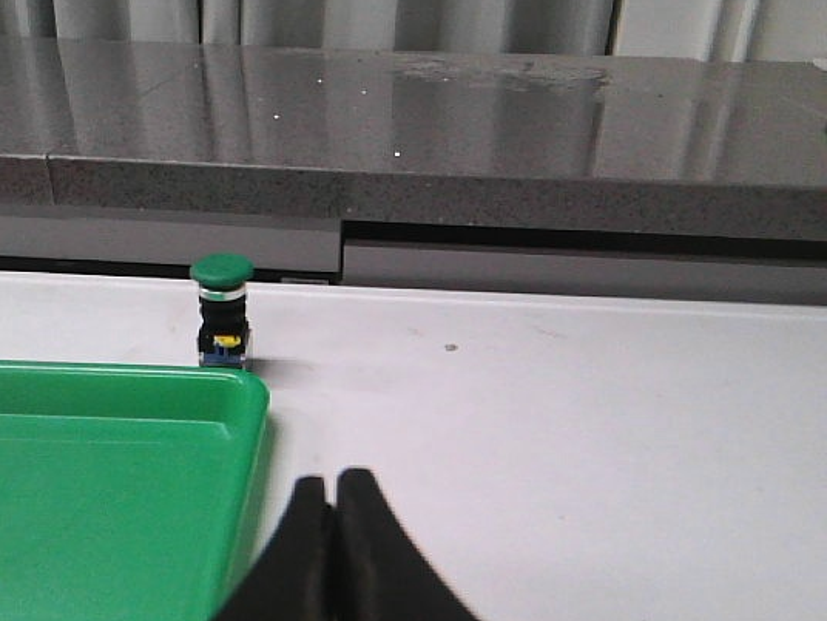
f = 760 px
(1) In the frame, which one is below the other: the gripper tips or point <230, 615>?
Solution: point <230, 615>
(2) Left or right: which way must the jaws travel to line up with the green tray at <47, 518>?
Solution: left
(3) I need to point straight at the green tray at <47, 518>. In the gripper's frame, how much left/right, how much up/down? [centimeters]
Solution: 14.1 to the left, then 14.8 down
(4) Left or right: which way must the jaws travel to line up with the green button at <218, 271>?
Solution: left
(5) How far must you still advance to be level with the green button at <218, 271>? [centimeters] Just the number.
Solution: 33.1
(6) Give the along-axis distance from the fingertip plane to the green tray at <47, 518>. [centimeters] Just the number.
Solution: 21.6
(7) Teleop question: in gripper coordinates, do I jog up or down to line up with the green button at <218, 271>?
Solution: down
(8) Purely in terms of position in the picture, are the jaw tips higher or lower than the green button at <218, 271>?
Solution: lower
